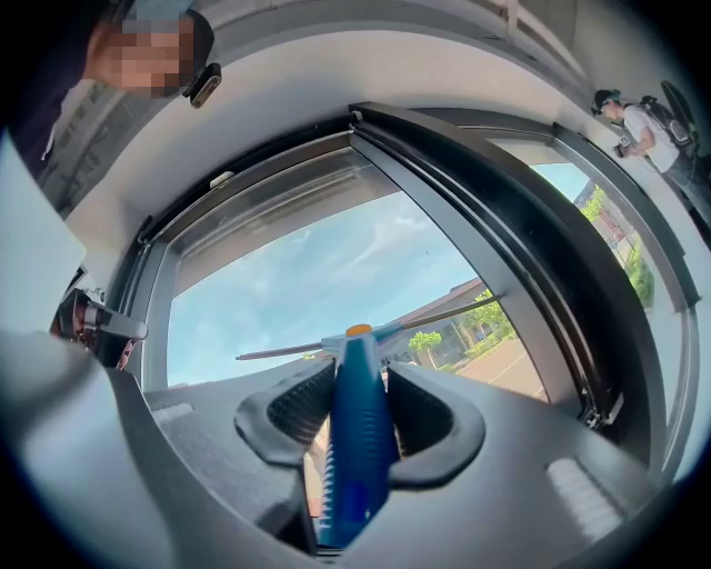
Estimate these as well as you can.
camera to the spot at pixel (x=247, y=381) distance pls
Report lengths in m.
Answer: approx. 0.055 m
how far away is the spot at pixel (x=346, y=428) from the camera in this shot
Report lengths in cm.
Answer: approx. 6.3 cm
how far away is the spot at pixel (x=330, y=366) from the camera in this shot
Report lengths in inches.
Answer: approx. 3.5 in
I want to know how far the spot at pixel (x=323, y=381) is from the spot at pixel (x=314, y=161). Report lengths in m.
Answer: approx. 0.555 m
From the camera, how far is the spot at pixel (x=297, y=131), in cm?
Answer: approx. 32.1 cm
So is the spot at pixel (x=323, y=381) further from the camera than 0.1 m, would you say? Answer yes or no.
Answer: no
